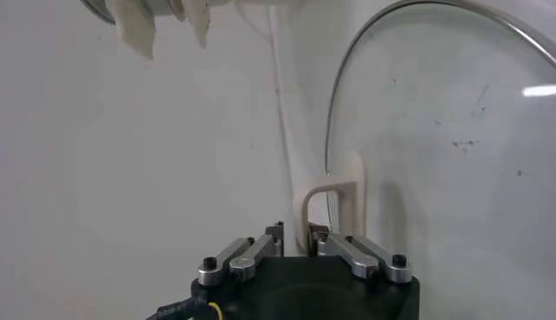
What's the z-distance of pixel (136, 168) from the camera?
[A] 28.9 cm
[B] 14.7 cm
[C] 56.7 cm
[C] 56.7 cm
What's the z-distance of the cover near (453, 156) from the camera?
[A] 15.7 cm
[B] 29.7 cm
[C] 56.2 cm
[A] 15.7 cm
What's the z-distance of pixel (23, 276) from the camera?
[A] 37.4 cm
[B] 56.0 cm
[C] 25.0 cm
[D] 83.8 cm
[B] 56.0 cm
